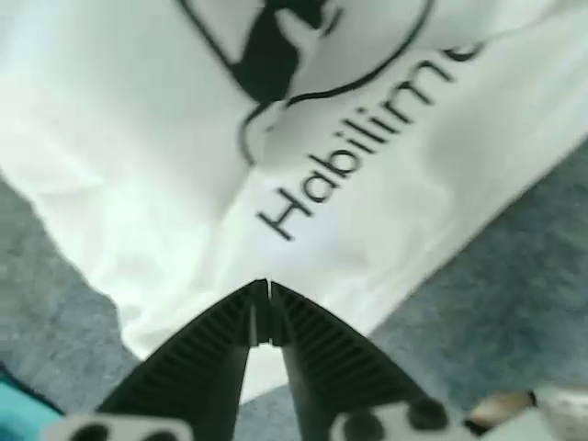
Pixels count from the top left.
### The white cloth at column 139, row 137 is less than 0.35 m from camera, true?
Yep

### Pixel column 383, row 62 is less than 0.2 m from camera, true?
Yep

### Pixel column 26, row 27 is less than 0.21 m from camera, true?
Yep

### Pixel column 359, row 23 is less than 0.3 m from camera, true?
Yep

